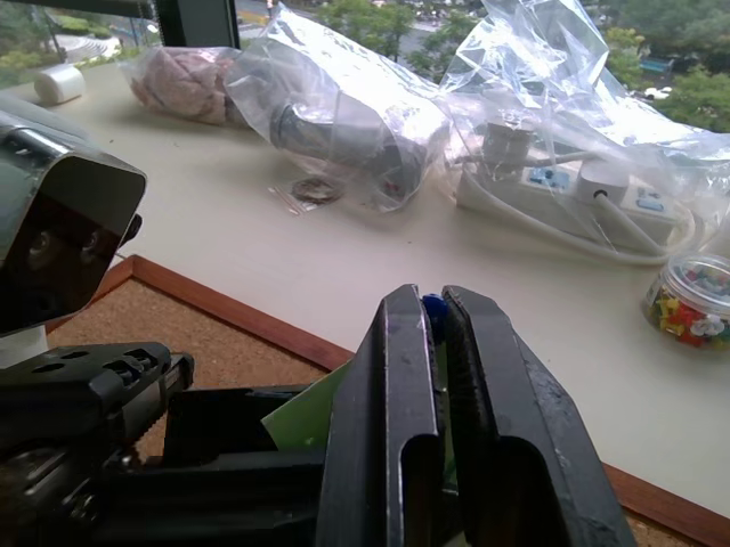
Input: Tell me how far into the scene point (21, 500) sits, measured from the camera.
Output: Close to 0.083 m.
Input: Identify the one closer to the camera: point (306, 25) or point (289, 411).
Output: Point (289, 411) is the nearer one.
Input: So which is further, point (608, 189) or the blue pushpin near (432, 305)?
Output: Probably point (608, 189).
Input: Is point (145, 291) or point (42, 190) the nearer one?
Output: Going with point (42, 190).
